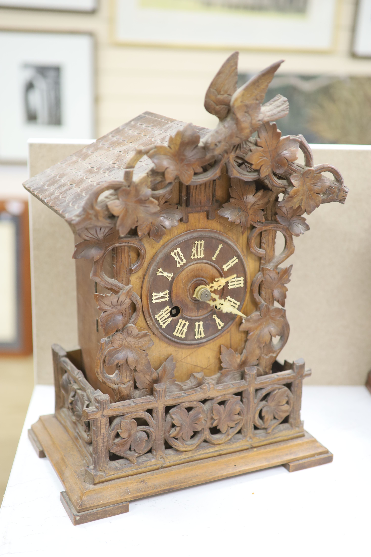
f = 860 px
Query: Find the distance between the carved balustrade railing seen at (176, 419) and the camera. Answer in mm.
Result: Roughly 807 mm.
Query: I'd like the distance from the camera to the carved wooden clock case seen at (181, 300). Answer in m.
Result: It's roughly 0.797 m from the lens.
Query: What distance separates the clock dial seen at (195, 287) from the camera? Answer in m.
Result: I'd estimate 0.801 m.
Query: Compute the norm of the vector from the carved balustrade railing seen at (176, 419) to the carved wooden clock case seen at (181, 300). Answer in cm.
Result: Just about 11.2 cm.
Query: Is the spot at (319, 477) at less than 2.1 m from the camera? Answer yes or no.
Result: Yes
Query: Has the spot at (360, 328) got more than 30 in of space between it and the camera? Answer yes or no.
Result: Yes
